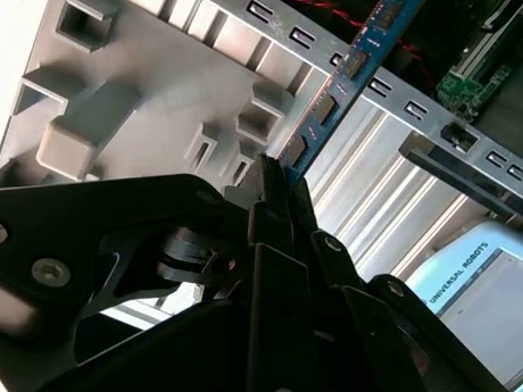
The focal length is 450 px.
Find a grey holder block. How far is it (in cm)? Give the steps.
Pixel: (88, 13)
Opposite edges: (61, 10), (110, 28)
Apparent size = sqrt((110 - 61)^2 + (28 - 10)^2) = 52 px
True size ≈ 3.7 cm
Distance = focal length * true size / apparent size = 450 * 3.7 / 52 = 32.0 cm
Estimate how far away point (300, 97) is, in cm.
38.2
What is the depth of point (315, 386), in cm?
7.2
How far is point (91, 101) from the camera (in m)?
0.31
